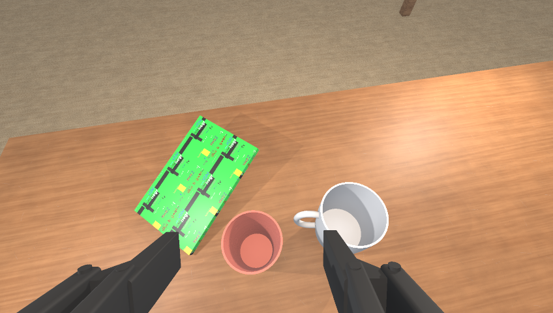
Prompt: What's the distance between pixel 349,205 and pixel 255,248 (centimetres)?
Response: 18.3 cm

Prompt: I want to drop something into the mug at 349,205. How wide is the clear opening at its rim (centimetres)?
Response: 9.1 cm

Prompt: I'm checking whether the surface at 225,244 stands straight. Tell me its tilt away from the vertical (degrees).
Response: 11°

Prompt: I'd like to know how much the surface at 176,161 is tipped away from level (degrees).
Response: 18°

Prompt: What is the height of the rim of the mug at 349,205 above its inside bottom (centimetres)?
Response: 10.1 cm

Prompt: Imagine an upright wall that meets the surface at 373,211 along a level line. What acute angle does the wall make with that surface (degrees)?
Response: 1°

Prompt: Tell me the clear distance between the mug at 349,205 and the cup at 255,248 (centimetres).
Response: 3.2 cm

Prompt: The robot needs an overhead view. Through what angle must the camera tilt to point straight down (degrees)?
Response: 31°

